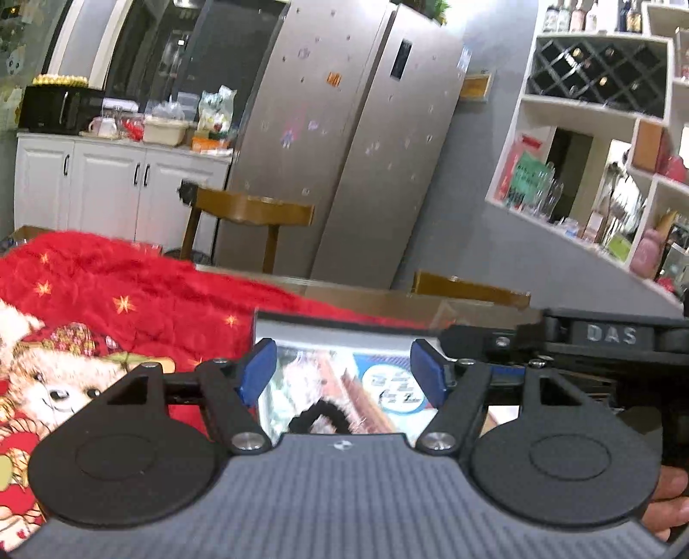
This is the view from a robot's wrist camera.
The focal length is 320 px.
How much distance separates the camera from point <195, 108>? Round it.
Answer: The depth is 1.58 m.
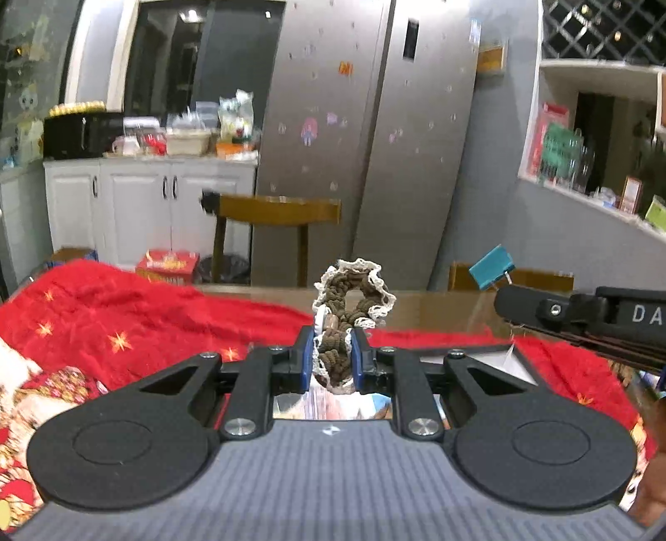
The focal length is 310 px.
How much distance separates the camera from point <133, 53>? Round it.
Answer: The depth is 1.45 m.
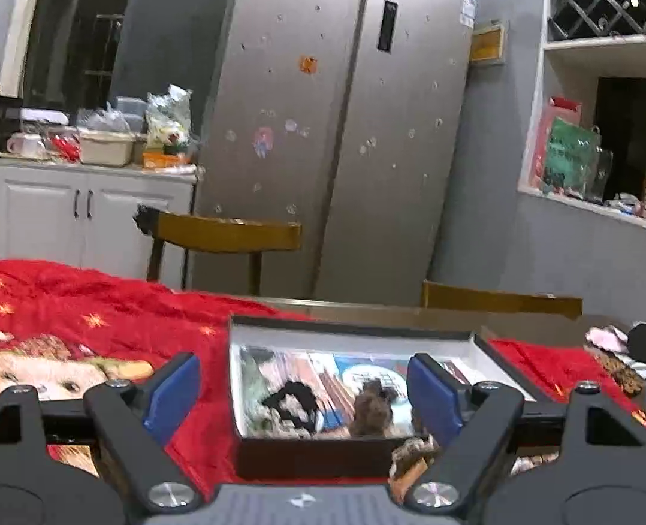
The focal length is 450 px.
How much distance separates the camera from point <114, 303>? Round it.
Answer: The depth is 0.54 m.
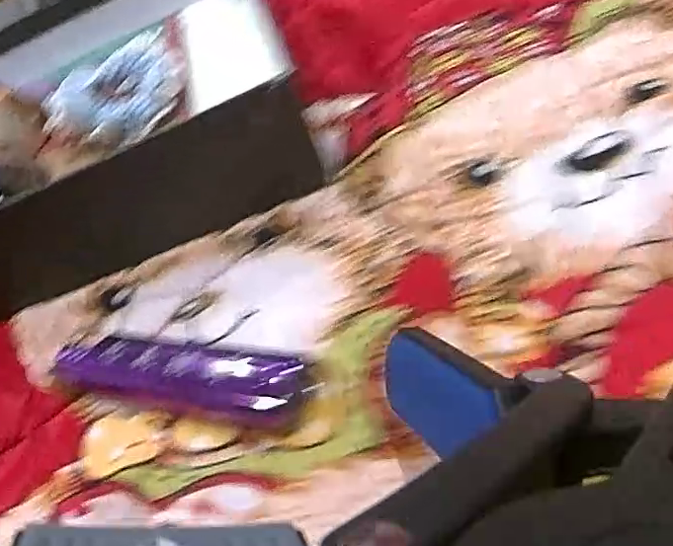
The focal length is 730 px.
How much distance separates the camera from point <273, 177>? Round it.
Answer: The depth is 0.24 m.
